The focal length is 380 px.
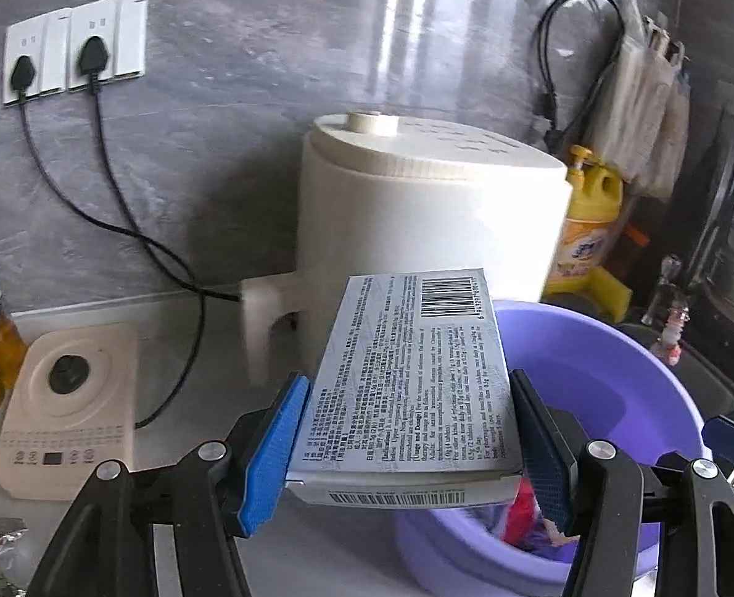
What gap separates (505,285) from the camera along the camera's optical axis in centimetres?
26.0

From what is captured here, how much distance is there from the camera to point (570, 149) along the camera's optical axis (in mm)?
469

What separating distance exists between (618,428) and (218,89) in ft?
1.521

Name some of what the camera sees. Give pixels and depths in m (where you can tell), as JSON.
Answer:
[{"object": "purple basin", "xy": [622, 373], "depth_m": 0.223}, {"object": "beige hob", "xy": [66, 410]}, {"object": "flat grey medicine box", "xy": [412, 379], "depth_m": 0.114}]

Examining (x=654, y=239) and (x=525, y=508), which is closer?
(x=525, y=508)

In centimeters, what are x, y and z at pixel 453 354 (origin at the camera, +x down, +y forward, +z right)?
(1.8, 11.9, 2.8)

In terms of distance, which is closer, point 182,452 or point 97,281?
point 182,452

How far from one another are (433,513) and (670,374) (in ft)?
0.618

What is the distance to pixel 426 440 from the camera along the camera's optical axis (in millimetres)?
97

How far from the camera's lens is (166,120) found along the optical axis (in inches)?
12.34

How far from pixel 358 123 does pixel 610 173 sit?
1.476 feet

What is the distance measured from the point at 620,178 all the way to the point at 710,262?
24.4 centimetres

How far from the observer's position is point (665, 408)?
184mm

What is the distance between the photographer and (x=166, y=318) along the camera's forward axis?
0.417 meters

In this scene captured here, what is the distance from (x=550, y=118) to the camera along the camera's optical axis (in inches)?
17.32

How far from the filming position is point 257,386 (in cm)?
38.1

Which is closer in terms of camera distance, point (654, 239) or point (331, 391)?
point (331, 391)

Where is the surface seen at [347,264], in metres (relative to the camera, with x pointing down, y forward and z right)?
(-0.022, 0.241, -0.012)
